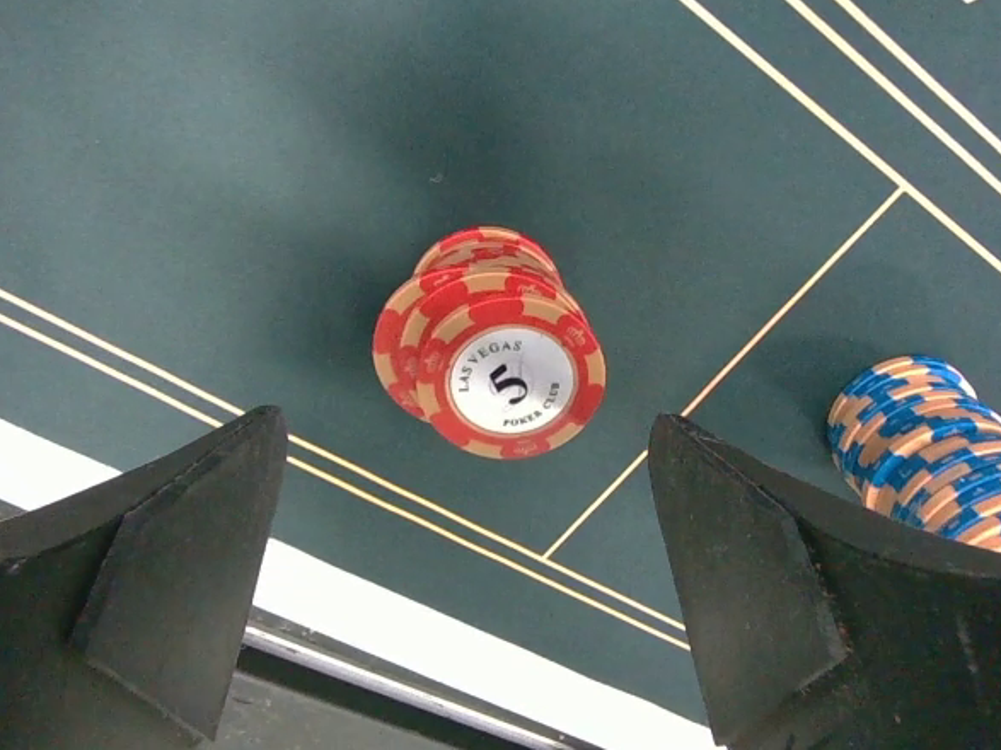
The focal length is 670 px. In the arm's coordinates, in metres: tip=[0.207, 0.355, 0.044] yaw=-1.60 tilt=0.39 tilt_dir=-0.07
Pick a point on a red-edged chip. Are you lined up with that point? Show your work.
Red-edged chip: at (512, 365)
Where the gripper would land: (467, 423)
Gap right in the picture ≈ 0.009 m
Gap up in the picture ≈ 0.016 m
Picture right, in the arm's axes = (cos(yaw), sin(yaw)) = (cos(-1.60), sin(-1.60)) = (-0.029, -1.000)
Picture up, in the arm's axes = (-sin(yaw), cos(yaw)) = (1.000, -0.029)
Move = gap right × picture right + gap up × picture up = 0.009 × (-0.029, -1.000) + 0.016 × (1.000, -0.029) = (0.016, -0.009) m
New position = tip + move = (0.207, 0.355) + (0.016, -0.009) = (0.223, 0.346) m
Distance to move = √(0.016² + (-0.009)²) = 0.018 m
Lined up (within 0.02 m)? 0.018 < 0.02, so yes
